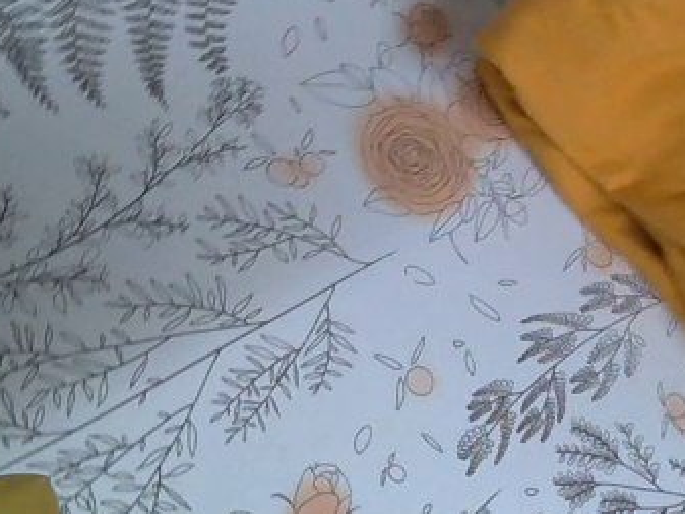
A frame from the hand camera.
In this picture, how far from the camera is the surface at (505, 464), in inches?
9.5 inches.
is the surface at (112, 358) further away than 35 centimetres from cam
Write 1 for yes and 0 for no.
0
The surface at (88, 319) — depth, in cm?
21.8 centimetres.
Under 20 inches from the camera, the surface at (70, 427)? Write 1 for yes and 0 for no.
1
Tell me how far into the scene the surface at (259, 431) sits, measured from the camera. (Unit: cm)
22.2 centimetres.
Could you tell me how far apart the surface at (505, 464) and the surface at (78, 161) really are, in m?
0.154 metres.
